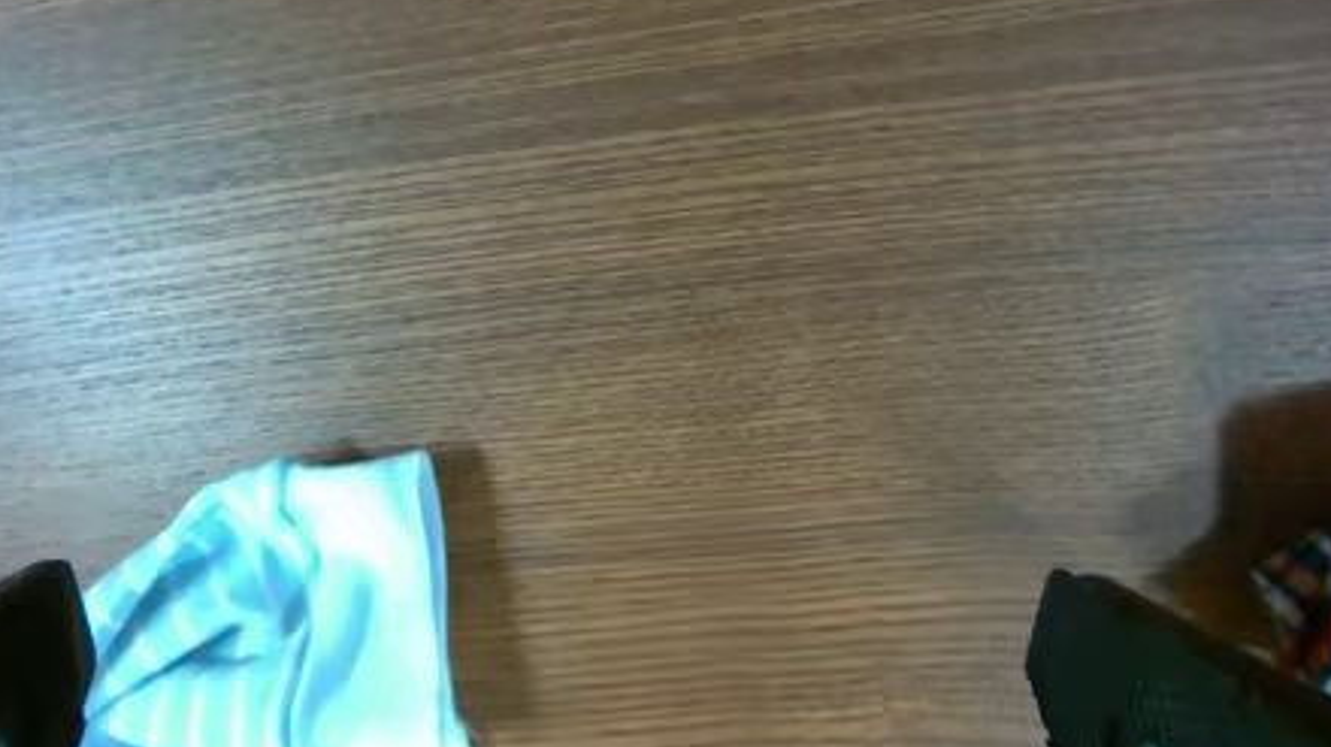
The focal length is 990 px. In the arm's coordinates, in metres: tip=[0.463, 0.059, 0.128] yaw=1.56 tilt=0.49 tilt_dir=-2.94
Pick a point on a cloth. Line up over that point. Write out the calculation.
Cloth: at (267, 618)
Going straight down, the gripper lands at: (652, 431)
Offset right in the picture ≈ -0.090 m
Offset up in the picture ≈ -0.044 m
Picture right, in the arm's axes = (cos(yaw), sin(yaw)) = (cos(1.56), sin(1.56)) = (0.011, 1.000)
Picture up, in the arm's axes = (-sin(yaw), cos(yaw)) = (-1.000, 0.011)
Move = offset right × picture right + offset up × picture up = -0.090 × (0.011, 1.000) + (-0.044) × (-1.000, 0.011) = (0.043, -0.090) m
Target = tip + move = (0.463, 0.059) + (0.043, -0.090) = (0.506, -0.031) m
Distance to move = √(0.043² + (-0.090)²) = 0.100 m
Lined up already (within 0.02 m)? 0.100 ≥ 0.02, so no
